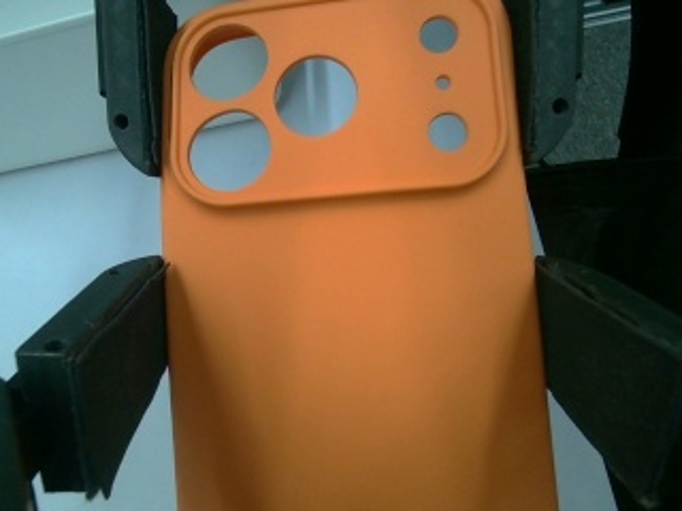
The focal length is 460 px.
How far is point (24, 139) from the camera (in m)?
0.29
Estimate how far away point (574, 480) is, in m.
0.17
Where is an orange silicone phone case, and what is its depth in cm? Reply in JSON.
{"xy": [361, 399], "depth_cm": 9.7}
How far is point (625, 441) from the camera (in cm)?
6.2
